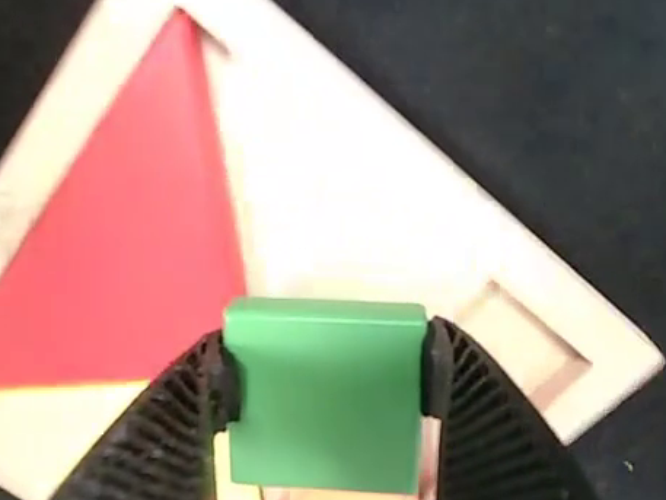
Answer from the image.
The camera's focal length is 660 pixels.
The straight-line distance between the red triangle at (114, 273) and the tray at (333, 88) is 5.7 cm.
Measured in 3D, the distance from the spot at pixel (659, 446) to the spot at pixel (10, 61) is 16.1 cm.
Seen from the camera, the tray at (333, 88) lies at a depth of 12.5 cm.
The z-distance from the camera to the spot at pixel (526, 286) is 13.5 cm.
